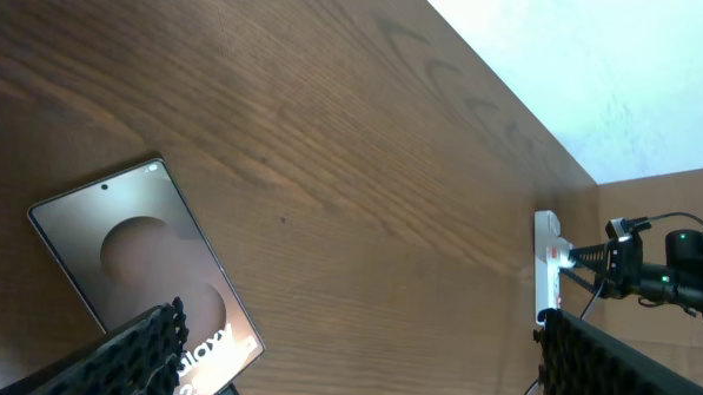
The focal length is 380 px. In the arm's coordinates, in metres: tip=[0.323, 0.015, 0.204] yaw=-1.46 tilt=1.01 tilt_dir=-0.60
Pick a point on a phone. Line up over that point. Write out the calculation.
Phone: pixel (118, 229)
Going straight down, the gripper lands at: (129, 303)
Gap right in the picture ≈ -0.013 m
Gap up in the picture ≈ 0.044 m
Picture right, in the arm's axes = (cos(yaw), sin(yaw)) = (cos(-1.46), sin(-1.46)) = (0.111, -0.994)
Picture up, in the arm's axes = (-sin(yaw), cos(yaw)) = (0.994, 0.111)
Move = gap right × picture right + gap up × picture up = -0.013 × (0.111, -0.994) + 0.044 × (0.994, 0.111) = (0.042, 0.018) m
New position = tip + move = (0.323, 0.015) + (0.042, 0.018) = (0.365, 0.033) m
Distance to move = √(0.042² + 0.018²) = 0.046 m
Lined up to begin with (within 0.02 m)? 0.046 ≥ 0.02, so no
